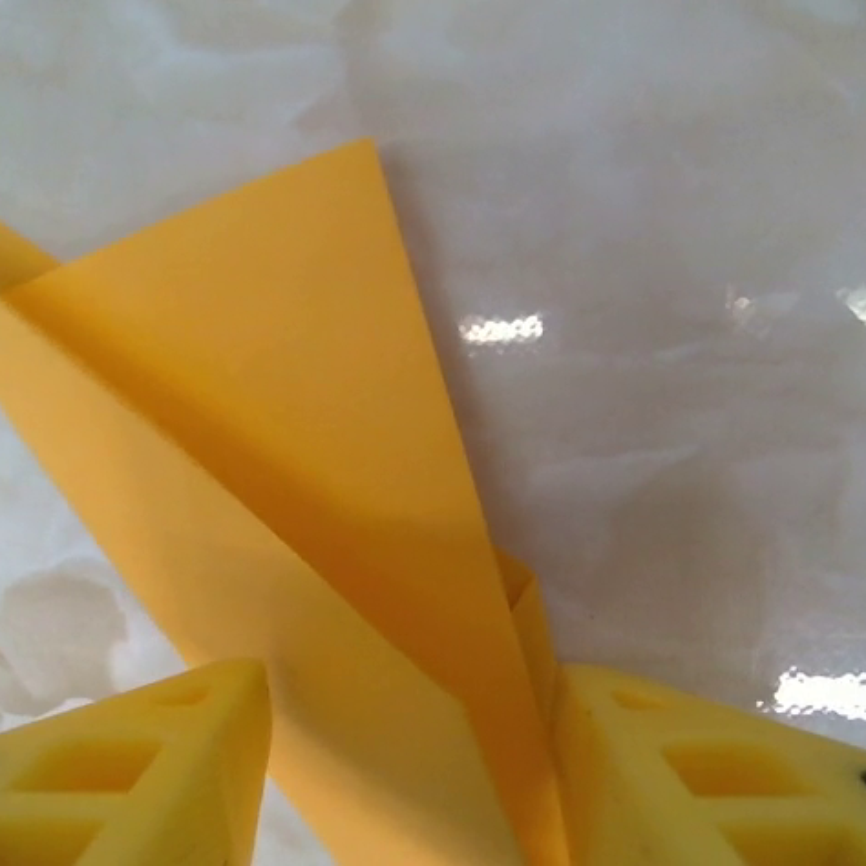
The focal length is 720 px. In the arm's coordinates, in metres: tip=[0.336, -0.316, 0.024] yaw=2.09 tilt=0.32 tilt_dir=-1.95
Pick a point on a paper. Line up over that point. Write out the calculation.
Paper: at (221, 380)
Spot straight below the gripper: (412, 696)
Gap right in the picture ≈ -0.027 m
Gap up in the picture ≈ 0.040 m
Picture right, in the arm's axes = (cos(yaw), sin(yaw)) = (cos(2.09), sin(2.09)) = (-0.496, 0.868)
Picture up, in the arm's axes = (-sin(yaw), cos(yaw)) = (-0.868, -0.496)
Move = gap right × picture right + gap up × picture up = -0.027 × (-0.496, 0.868) + 0.040 × (-0.868, -0.496) = (-0.021, -0.043) m
Target = tip + move = (0.336, -0.316) + (-0.021, -0.043) = (0.315, -0.359) m
Length of the move = √((-0.021)² + (-0.043)²) = 0.048 m
Lined up before moving (within 0.02 m)? 0.048 ≥ 0.02, so no
